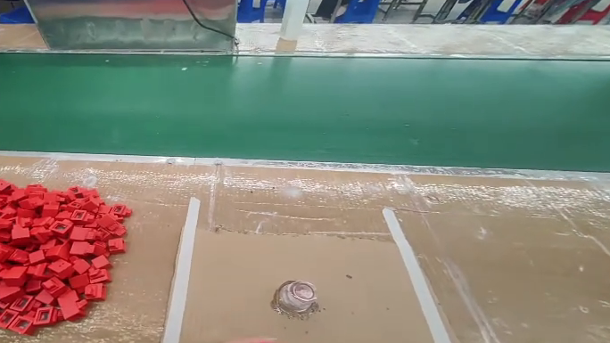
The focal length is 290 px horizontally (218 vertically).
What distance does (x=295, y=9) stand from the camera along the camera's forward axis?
3.119 feet

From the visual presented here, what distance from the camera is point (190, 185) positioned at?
41.0 centimetres

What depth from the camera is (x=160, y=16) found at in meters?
0.745

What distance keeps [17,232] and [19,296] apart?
92 millimetres

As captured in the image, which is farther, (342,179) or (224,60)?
(224,60)

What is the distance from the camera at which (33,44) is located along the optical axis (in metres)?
0.751

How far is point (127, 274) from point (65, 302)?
7.2 centimetres

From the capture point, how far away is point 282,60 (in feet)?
2.830

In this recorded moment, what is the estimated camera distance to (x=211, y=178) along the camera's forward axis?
43.4cm

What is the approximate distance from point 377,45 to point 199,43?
1.879 feet

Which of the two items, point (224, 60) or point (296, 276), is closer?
point (296, 276)

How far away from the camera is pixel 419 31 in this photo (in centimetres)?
128.0

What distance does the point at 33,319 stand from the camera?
8.07 inches

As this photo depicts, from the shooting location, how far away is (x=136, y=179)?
1.296 ft

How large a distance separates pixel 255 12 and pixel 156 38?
308.5cm

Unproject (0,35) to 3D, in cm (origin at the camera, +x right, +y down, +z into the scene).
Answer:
(-108.7, -68.5, 76.5)

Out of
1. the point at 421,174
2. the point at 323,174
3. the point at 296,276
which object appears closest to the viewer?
the point at 296,276

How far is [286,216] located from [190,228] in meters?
0.137

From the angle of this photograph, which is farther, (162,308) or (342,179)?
(342,179)

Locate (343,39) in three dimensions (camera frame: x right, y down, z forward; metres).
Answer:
(0.109, -0.592, 1.107)

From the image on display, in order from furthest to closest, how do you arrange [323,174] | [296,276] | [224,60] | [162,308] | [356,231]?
[224,60]
[323,174]
[356,231]
[296,276]
[162,308]

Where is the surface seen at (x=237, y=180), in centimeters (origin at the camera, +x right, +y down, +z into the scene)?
(-10.4, 1.8, 44.5)

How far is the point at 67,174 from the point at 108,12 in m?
0.703
